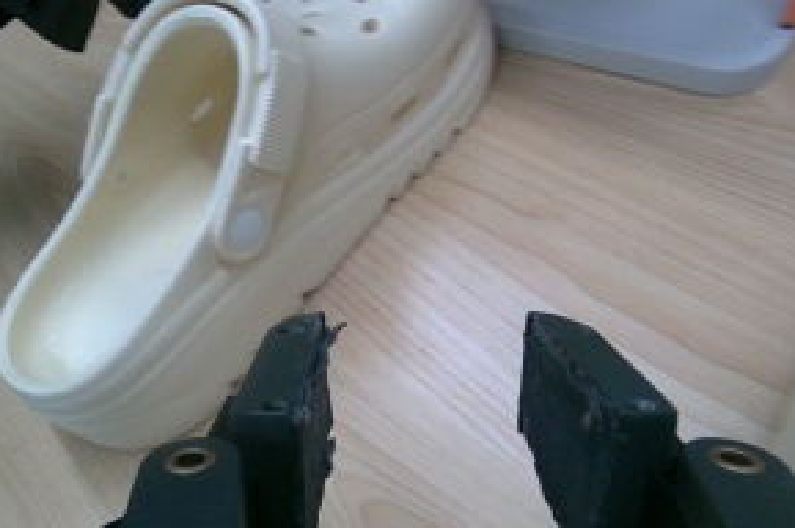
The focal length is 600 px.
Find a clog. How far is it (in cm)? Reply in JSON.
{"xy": [279, 103], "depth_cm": 19.3}
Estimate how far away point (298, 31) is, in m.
0.204
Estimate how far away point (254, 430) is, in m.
0.072
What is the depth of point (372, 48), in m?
0.227
